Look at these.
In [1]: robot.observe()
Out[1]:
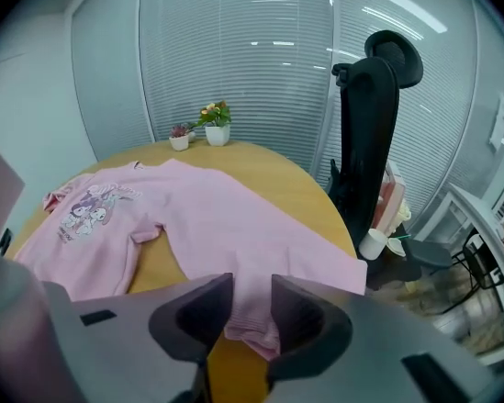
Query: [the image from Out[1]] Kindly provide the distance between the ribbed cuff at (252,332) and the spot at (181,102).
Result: The distance separating the ribbed cuff at (252,332) and the spot at (181,102) is roughly 101.5 centimetres.
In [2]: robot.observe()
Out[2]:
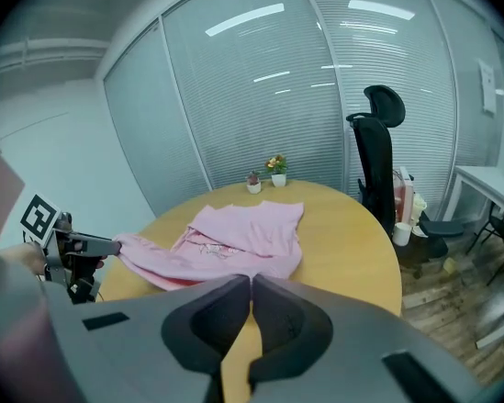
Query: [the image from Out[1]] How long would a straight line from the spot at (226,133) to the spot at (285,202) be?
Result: A string stretched from the spot at (226,133) to the spot at (285,202) would measure 35.4 centimetres.
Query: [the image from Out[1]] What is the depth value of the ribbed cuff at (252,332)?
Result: Seen from the camera, the ribbed cuff at (252,332) lies at a depth of 9.4 centimetres.
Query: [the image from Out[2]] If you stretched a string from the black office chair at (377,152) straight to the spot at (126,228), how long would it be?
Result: The actual distance between the black office chair at (377,152) and the spot at (126,228) is close to 225.4 centimetres.
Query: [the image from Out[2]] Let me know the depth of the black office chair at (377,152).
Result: Looking through the camera, the black office chair at (377,152) is about 40.4 centimetres away.
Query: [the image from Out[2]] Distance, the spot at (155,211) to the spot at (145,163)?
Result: The distance separating the spot at (155,211) and the spot at (145,163) is roughly 67.3 centimetres.
